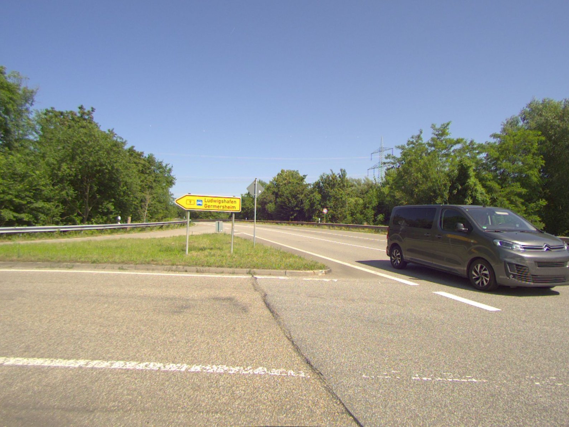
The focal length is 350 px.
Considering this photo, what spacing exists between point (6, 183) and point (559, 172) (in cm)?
4347

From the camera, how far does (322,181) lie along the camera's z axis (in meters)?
56.1

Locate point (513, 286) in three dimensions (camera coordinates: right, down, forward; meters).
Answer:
(5.06, 1.55, 7.71)

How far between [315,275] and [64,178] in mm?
34285

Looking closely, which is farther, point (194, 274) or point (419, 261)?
point (419, 261)

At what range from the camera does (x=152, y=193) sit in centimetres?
6644

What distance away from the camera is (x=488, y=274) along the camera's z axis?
7.60 m

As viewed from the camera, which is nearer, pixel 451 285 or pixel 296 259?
pixel 451 285

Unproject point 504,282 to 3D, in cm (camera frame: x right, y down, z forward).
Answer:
(516, 155, 819)

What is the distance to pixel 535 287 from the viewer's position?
7.54 m

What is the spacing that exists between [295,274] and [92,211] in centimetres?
2991

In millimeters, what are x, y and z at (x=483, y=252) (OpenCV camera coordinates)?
(4379, 827, 7682)

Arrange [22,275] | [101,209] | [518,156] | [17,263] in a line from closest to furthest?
[22,275] → [17,263] → [518,156] → [101,209]

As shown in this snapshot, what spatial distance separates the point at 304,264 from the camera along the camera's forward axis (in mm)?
9494

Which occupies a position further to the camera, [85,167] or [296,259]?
[85,167]

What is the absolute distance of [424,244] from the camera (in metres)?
9.31

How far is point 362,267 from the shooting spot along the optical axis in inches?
404

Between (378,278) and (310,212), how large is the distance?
161 ft

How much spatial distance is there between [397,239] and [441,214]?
1.86m

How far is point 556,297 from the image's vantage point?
6.78 meters

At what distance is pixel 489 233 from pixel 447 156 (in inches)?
1290

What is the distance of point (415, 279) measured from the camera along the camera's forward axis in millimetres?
8403

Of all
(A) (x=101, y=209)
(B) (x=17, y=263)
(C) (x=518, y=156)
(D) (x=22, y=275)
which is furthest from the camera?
(A) (x=101, y=209)
